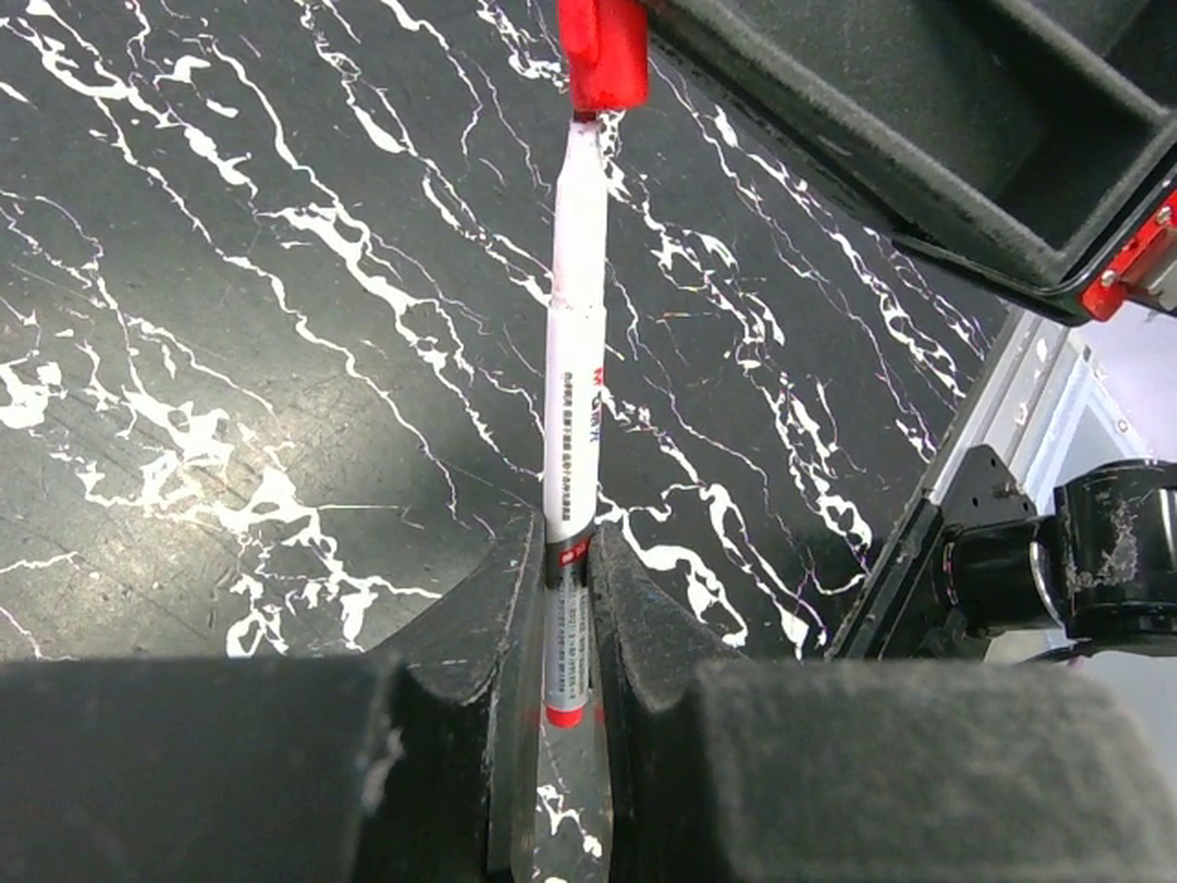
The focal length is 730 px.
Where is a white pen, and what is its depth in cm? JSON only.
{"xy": [574, 378], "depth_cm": 12.4}
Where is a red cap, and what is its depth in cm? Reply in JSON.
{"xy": [602, 32], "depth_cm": 9.2}
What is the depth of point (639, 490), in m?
0.343
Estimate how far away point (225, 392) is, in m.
0.265
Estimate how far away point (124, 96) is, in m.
0.274
